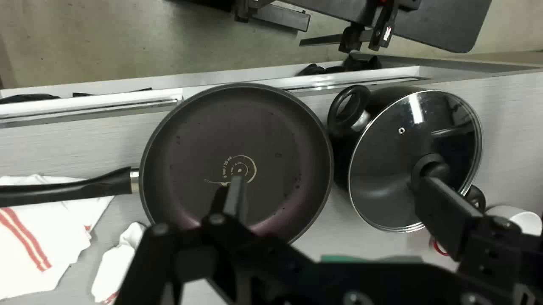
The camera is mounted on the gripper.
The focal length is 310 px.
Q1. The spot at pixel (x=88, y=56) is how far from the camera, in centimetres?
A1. 134.0 centimetres, roughly.

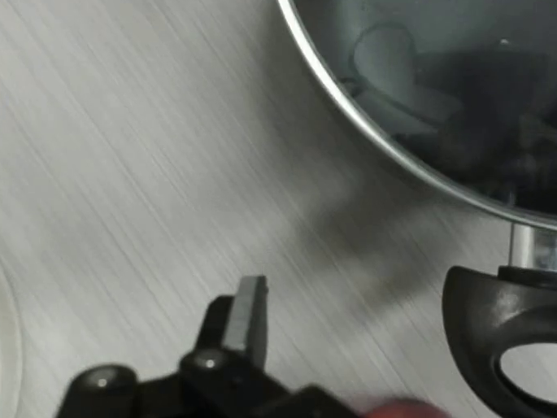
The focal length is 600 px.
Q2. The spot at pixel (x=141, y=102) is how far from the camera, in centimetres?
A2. 33.3 centimetres, roughly.

